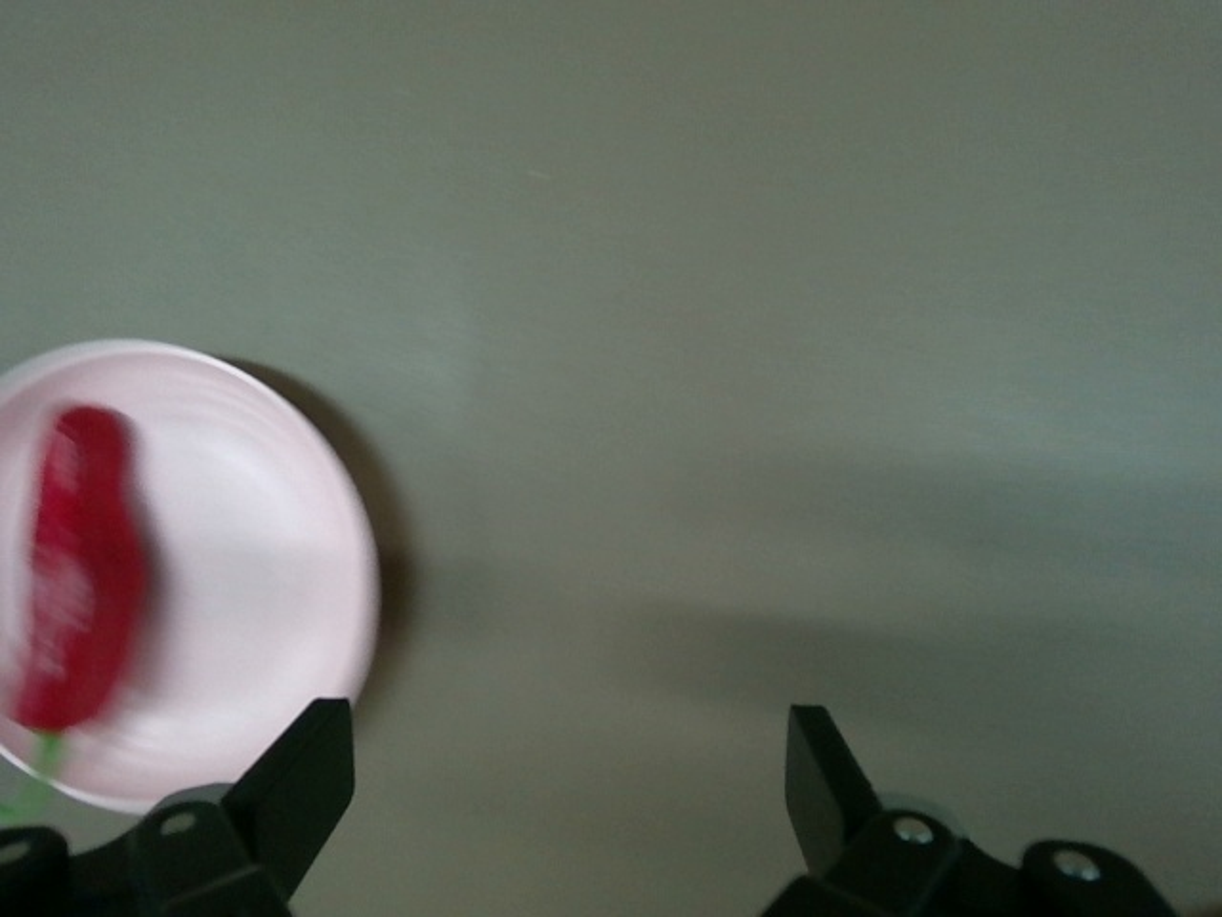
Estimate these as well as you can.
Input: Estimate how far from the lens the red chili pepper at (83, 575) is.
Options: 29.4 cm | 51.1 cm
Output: 29.4 cm
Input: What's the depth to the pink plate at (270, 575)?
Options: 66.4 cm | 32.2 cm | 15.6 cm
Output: 32.2 cm
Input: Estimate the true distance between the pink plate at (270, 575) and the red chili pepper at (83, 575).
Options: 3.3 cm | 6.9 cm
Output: 6.9 cm
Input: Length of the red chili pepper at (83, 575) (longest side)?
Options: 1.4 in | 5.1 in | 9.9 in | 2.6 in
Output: 5.1 in
